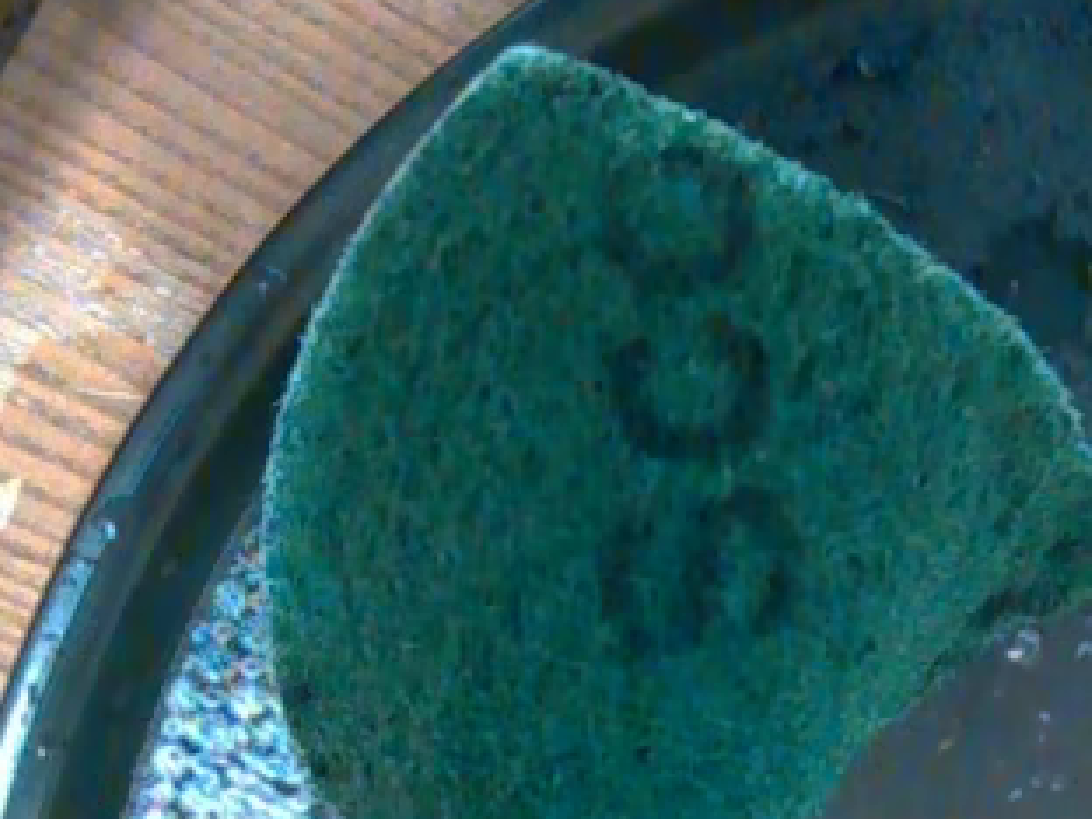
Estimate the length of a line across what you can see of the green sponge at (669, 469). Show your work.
Real size ≈ 5.1 cm
Endpoints: (343, 815), (893, 233)
Size in pixels = sqrt((893 - 343)^2 + (815 - 233)^2) = 801 px
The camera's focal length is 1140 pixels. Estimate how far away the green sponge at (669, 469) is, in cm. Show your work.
Distance from the camera = focal length * real size / size in pixels = 1140 * 5.1 / 801 = 7.3 cm
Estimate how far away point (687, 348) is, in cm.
7.1
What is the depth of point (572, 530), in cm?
7.0
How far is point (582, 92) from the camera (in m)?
0.071
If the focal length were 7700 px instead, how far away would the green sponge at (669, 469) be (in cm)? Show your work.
Distance from the camera = focal length * real size / size in pixels = 7700 * 5.1 / 801 = 49.0 cm
